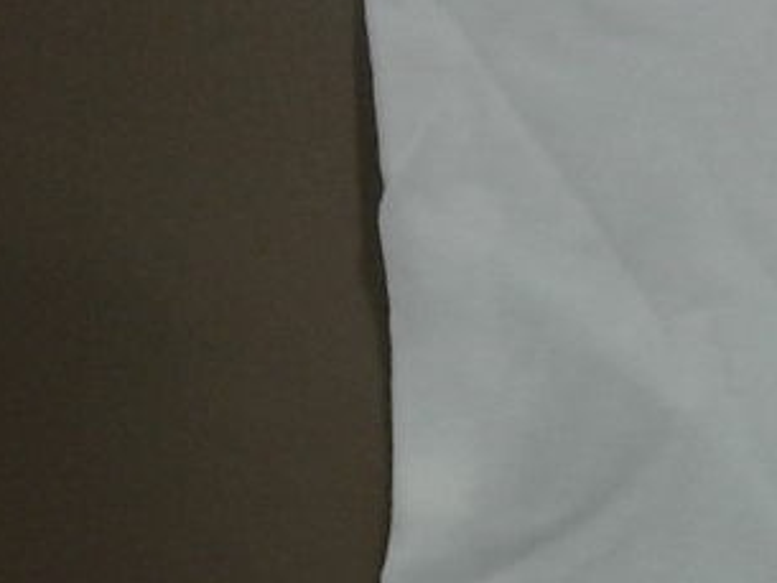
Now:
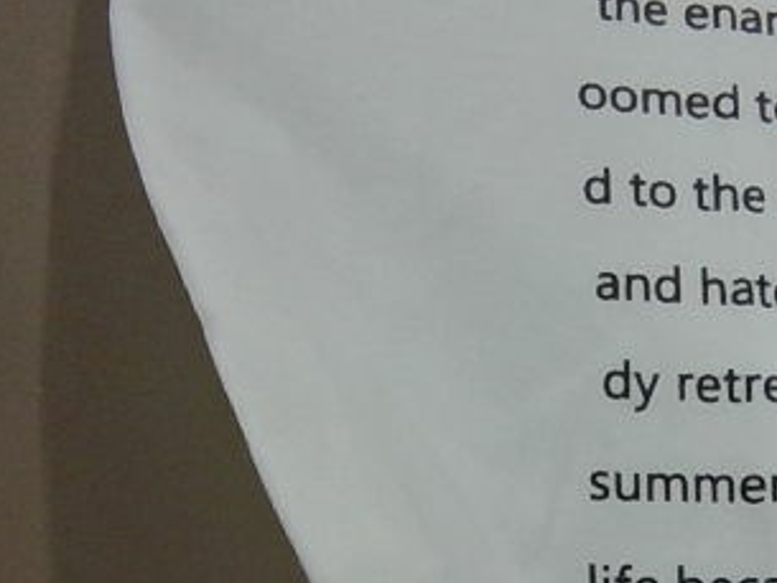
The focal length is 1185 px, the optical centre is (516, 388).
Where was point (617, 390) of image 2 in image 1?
out of view
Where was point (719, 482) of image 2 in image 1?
out of view
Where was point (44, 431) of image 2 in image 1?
[333, 209]
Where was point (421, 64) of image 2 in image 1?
out of view
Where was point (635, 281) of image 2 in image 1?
out of view
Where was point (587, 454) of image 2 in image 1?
out of view
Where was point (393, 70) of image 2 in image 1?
out of view
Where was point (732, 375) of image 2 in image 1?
out of view
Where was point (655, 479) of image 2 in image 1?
out of view
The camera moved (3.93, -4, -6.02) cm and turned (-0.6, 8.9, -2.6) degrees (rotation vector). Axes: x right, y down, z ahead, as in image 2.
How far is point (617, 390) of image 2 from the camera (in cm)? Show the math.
In image 1: out of view, so can't triangulate
Depth: about 26.0 cm
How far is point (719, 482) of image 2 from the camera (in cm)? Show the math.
In image 1: out of view, so can't triangulate
Depth: about 26.2 cm
